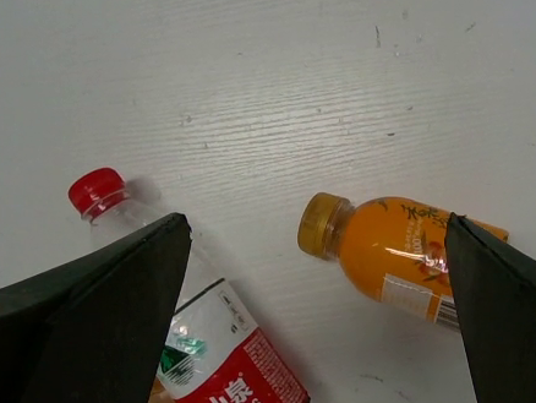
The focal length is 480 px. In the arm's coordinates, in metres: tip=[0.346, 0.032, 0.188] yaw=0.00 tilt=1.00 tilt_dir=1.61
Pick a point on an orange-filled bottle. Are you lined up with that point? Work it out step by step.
Orange-filled bottle: pixel (387, 241)
Going straight down, the gripper lands at: (340, 225)
Gap right in the image ~ 0.027 m
Gap up in the image ~ -0.009 m
Image right, in the arm's axes = (cos(yaw), sin(yaw)) = (cos(0.00), sin(0.00)) = (1.000, 0.000)
Image up, in the arm's axes = (-sin(yaw), cos(yaw)) = (0.000, 1.000)
Move = gap right * image right + gap up * image up = 0.027 * (1.000, 0.000) + (-0.009) * (0.000, 1.000) = (0.027, -0.009) m
Goal = tip + move = (0.346, 0.032) + (0.027, -0.009) = (0.373, 0.023) m
Length of the move = sqrt(0.027**2 + (-0.009)**2) = 0.028 m
Lined up (within 0.02 m)? 0.028 >= 0.02, so no
